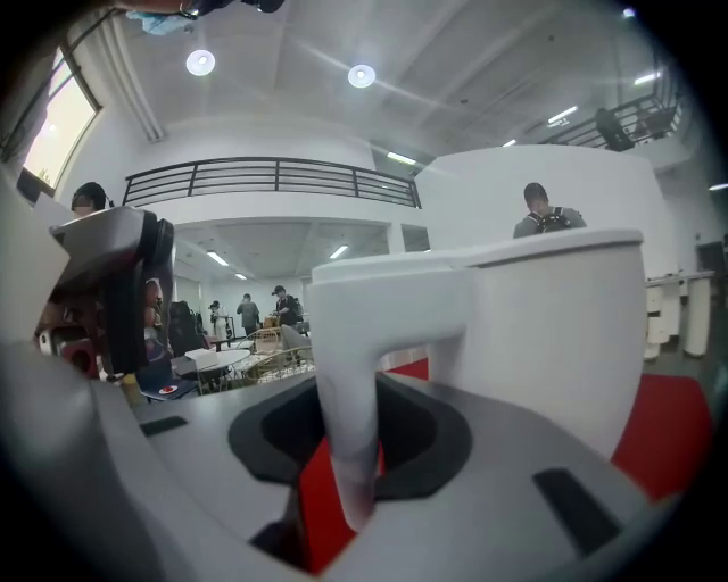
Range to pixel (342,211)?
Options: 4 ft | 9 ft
9 ft
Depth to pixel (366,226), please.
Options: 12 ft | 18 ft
12 ft
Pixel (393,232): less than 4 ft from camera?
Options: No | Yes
No
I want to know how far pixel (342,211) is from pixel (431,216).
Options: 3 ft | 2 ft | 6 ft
6 ft
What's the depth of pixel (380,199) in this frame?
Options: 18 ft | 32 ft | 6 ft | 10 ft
10 ft
